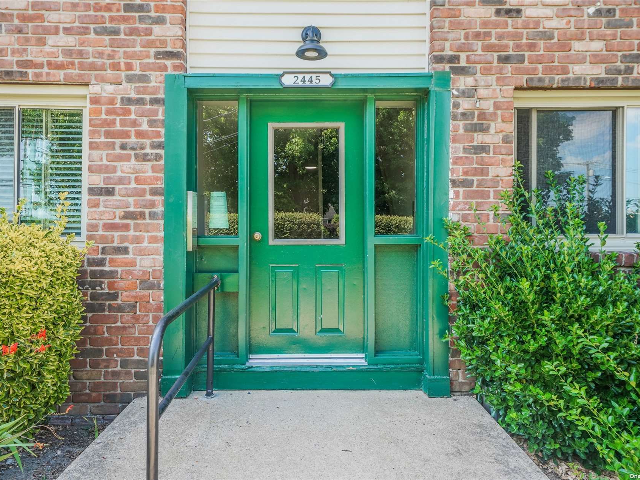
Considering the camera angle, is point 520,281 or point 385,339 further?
point 385,339

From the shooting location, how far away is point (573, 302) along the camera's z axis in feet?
7.68

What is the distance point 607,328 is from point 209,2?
361cm

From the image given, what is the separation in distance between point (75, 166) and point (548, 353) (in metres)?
3.71

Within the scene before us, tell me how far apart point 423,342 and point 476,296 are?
642mm

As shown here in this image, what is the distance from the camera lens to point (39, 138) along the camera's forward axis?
312 centimetres

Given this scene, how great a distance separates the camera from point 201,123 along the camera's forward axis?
3212 mm

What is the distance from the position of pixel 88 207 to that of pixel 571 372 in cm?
347

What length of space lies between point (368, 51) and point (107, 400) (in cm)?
343

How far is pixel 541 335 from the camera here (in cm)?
237

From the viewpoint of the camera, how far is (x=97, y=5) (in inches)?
116

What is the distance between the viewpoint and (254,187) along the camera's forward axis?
328cm

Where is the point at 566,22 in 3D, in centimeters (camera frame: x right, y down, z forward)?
(191, -168, 307)

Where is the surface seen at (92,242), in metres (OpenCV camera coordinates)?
(-1.65, 0.02, 2.79)

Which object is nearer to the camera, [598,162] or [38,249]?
[38,249]

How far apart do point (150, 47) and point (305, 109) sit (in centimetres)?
129

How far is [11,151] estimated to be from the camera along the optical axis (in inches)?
123

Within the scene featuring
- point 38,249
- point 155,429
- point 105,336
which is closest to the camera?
point 155,429

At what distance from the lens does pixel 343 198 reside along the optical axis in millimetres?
3296

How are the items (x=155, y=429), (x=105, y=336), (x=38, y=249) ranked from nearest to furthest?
1. (x=155, y=429)
2. (x=38, y=249)
3. (x=105, y=336)

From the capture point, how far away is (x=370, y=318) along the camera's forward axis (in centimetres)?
316

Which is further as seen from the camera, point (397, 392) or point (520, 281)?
point (397, 392)

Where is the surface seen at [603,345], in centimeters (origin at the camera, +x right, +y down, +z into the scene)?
(153, 57, 215)
